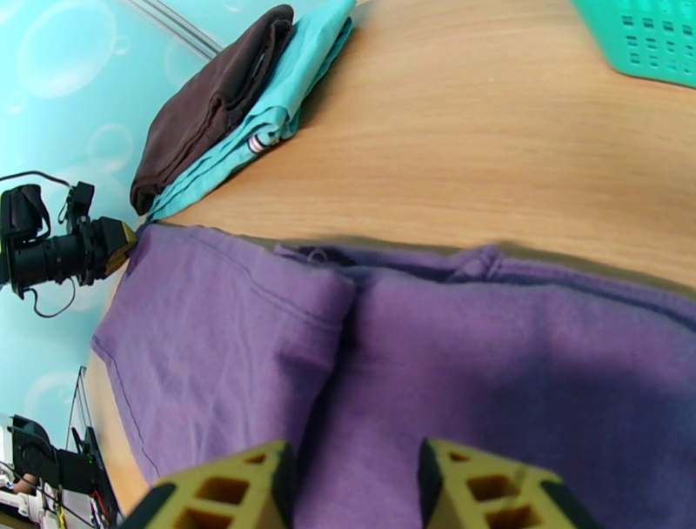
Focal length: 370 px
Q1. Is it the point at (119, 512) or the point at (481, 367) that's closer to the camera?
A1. The point at (481, 367).

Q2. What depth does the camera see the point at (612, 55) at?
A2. 11.7 cm.

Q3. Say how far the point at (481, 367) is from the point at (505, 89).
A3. 15.5 cm.

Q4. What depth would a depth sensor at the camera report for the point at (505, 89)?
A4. 17.5 cm.

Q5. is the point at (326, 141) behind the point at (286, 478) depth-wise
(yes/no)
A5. Yes.

